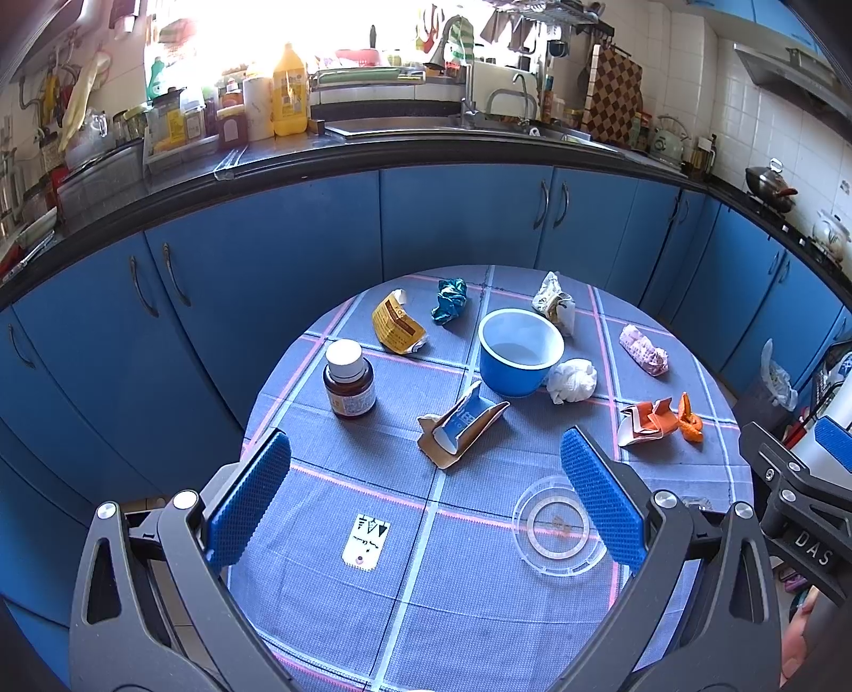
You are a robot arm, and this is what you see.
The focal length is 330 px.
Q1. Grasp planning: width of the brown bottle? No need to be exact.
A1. 43 millimetres

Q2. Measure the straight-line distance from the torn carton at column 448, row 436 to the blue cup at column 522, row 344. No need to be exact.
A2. 143 millimetres

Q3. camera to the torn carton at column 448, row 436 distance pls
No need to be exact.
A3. 269 millimetres

